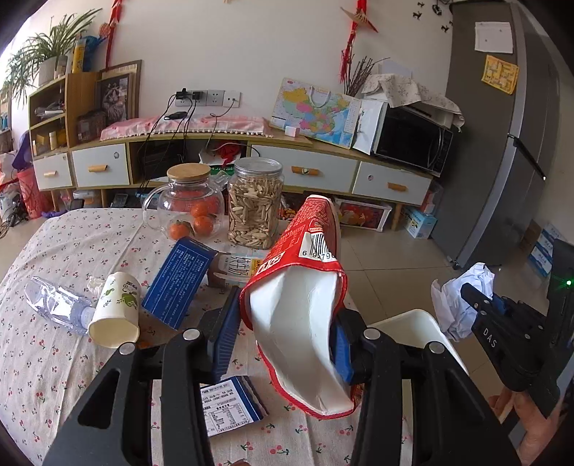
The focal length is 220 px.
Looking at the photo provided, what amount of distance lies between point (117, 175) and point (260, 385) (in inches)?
40.26

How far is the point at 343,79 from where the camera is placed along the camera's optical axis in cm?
89.3

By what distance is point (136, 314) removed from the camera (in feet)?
0.613

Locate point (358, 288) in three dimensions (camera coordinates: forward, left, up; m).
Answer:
(0.800, -0.270, -0.208)

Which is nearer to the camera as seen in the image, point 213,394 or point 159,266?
point 213,394

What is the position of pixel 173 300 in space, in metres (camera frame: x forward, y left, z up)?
(0.230, 0.133, -0.079)

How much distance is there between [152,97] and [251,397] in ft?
4.177

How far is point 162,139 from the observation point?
2.426ft

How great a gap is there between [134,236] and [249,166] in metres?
0.265

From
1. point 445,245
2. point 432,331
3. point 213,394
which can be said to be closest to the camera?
point 213,394

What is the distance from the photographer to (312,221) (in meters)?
0.122

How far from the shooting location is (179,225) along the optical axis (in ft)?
1.232

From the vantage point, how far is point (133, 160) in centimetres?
77.4

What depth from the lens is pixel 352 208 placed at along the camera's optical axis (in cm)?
110.6

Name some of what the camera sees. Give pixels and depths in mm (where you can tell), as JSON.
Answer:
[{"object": "blue box", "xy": [177, 283], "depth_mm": 243}, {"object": "crushed plastic bottle", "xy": [54, 306]}, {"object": "red snack carton", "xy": [297, 323], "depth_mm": 93}, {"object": "paper cup", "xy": [116, 312], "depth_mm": 164}, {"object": "cherry-print tablecloth", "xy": [50, 377]}]

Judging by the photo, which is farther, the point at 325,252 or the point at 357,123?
the point at 357,123

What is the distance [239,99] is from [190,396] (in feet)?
3.814

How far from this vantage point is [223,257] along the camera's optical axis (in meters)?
0.330
